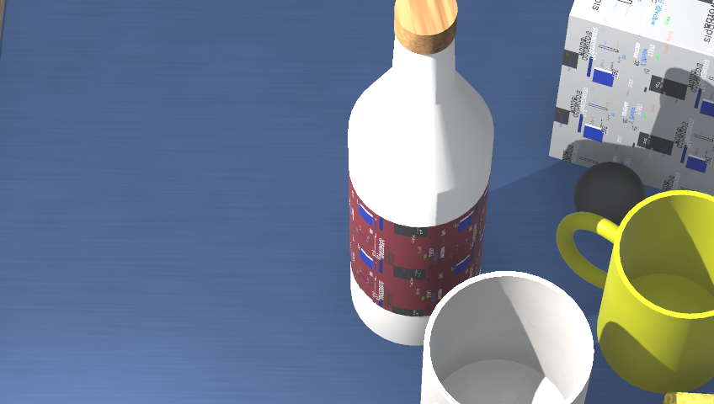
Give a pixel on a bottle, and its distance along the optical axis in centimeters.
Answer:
[417,178], 112.2 centimeters

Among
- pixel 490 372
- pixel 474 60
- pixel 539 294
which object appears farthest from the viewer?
pixel 474 60

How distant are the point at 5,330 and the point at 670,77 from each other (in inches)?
16.33

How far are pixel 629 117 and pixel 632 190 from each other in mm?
45

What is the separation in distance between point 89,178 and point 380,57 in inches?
7.80

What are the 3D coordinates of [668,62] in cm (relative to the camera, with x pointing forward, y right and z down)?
(121.9, 17.3, -7.7)

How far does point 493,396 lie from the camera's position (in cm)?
127.2

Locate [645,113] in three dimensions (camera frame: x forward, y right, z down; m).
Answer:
(1.272, 0.167, -0.051)

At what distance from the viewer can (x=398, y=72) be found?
1.08 meters

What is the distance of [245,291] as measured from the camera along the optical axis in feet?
4.30

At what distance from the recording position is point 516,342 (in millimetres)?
1260

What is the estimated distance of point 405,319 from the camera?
1262 millimetres

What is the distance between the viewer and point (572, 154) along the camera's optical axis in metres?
1.34

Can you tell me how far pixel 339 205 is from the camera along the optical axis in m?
1.34

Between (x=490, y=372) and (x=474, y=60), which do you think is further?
(x=474, y=60)

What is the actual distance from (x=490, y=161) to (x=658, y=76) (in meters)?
0.14

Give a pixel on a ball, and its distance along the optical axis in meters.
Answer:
(609,191), 1.293 meters

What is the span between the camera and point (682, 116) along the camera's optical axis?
1262 millimetres
